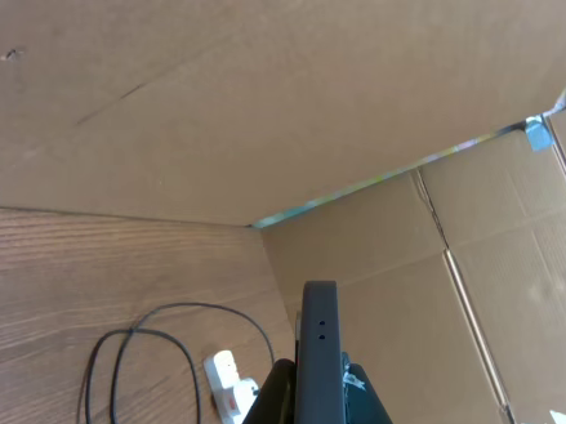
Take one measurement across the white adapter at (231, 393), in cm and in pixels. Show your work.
True size ≈ 7.2 cm
Edges: (215, 399), (256, 384)
Size in the image = √((256 - 215)² + (399 - 384)²) = 44 px
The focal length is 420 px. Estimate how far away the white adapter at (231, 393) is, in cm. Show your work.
Distance from the camera = focal length · true size / size in the image = 420 · 7.2 / 44 = 68.7 cm
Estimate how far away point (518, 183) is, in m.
0.96
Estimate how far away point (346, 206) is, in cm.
107.8
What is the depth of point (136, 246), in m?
0.67
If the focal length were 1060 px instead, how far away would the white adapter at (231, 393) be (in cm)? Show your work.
Distance from the camera = focal length · true size / size in the image = 1060 · 7.2 / 44 = 173.5 cm
